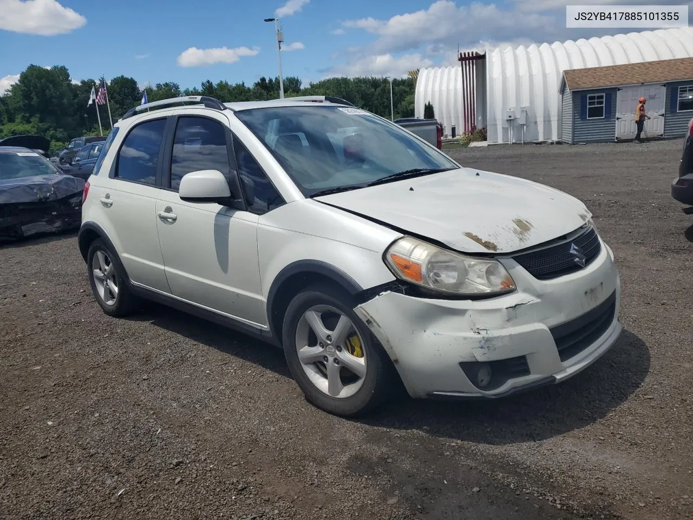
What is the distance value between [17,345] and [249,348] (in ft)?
7.07

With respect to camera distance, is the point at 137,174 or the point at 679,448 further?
the point at 137,174

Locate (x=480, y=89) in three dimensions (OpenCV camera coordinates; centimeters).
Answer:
(878, -1119, 3841)

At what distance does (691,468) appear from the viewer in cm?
268

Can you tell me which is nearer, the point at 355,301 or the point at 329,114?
the point at 355,301

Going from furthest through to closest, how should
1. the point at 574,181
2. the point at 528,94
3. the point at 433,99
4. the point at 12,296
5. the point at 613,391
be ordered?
the point at 433,99 → the point at 528,94 → the point at 574,181 → the point at 12,296 → the point at 613,391

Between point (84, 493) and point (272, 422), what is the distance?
3.35ft

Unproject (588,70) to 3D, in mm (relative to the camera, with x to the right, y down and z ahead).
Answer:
(11846, -9272, 28734)

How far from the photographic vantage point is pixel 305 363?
3479mm

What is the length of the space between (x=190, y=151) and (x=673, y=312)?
397 cm

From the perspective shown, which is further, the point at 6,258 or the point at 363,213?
the point at 6,258

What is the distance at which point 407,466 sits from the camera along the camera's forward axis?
9.35 feet

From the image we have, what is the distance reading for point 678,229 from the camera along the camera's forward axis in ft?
24.5

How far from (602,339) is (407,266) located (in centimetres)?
129

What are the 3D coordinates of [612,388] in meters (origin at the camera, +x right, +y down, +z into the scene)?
(1.58, 0.76, 3.48)

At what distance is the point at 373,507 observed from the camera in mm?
2572

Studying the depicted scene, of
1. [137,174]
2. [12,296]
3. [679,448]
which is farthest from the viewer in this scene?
[12,296]

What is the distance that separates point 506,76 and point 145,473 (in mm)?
33617

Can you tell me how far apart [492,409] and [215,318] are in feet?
6.62

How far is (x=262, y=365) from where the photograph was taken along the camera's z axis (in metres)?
4.21

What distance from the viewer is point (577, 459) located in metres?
2.81

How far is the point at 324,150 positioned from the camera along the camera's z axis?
400 centimetres

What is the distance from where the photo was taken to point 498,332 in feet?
9.27
